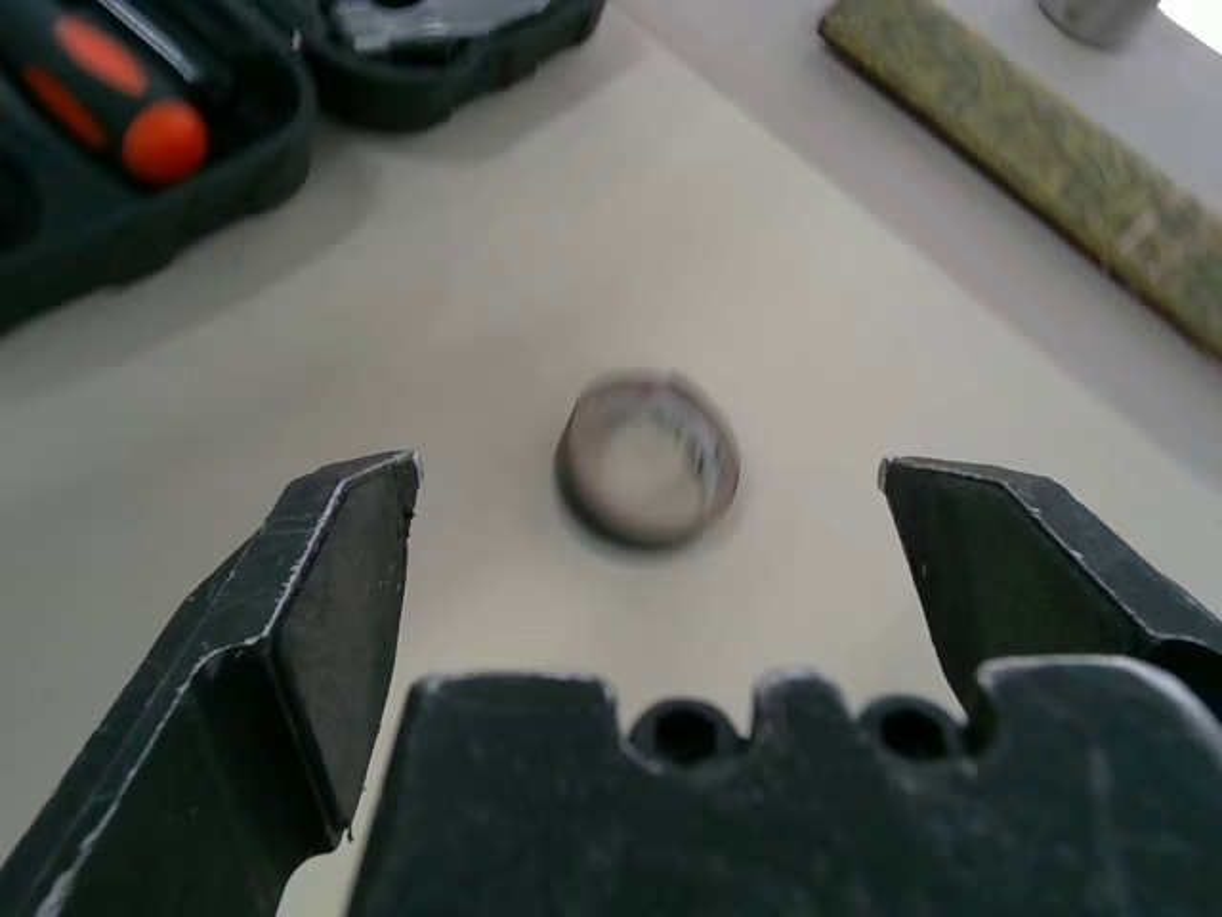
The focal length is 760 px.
### To be centred horizontally in the shot, must the tester screwdriver at (96, 86) move to the right or to the left?
Right.

### in this photo, which way does the tape roll at (646, 453) have to slide to end up at the tester screwdriver at (96, 86): right or left?
Left.

### In the image, should the tape roll at (646, 453) move up or down to reach the tester screwdriver at (96, 86)?
Up.

### Is the tape roll at (646, 453) narrow enough for the fingers, given they open to 1 in?
No.

